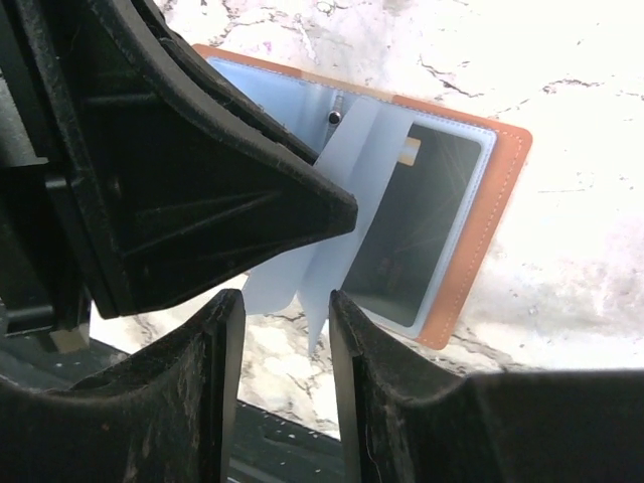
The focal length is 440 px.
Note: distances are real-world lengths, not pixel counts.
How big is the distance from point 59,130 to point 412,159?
0.14m

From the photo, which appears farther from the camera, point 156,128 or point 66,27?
point 156,128

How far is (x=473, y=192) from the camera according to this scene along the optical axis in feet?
0.62

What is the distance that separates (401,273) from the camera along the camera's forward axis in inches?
8.12

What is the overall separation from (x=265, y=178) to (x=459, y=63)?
10.7 centimetres

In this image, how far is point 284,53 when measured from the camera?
0.20 metres

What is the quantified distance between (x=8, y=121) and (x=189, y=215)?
1.89 inches

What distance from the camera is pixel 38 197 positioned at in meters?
0.10

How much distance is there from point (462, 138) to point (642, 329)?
10.8 cm

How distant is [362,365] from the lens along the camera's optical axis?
0.269ft

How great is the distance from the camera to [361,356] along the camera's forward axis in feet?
0.28

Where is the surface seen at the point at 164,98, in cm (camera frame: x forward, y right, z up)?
(9.2, -3.4, 3.1)

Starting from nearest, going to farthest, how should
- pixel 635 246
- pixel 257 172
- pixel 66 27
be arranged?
pixel 66 27 → pixel 257 172 → pixel 635 246

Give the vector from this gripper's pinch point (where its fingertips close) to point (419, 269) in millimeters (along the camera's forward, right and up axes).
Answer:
(55, 57, 7)

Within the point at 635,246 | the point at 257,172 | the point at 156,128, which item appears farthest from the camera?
the point at 635,246

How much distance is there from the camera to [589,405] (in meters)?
0.03

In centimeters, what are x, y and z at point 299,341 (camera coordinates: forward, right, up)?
(23.5, -1.2, -5.4)

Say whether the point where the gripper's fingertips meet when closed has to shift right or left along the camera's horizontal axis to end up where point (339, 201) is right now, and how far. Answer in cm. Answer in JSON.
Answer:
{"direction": "right", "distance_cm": 1.8}

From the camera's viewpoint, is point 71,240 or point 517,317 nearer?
point 71,240

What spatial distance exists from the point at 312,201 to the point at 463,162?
83mm

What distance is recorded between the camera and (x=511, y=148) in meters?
0.18

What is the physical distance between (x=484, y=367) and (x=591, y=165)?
9.9 cm

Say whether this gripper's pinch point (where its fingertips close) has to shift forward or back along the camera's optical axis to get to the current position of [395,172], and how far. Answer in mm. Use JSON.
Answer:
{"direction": "forward", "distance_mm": 48}

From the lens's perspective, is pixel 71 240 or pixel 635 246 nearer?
pixel 71 240

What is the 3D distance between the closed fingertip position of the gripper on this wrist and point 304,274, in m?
0.07

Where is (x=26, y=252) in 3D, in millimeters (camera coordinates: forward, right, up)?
(91, -64, -2)

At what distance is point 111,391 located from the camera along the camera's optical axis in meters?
0.06
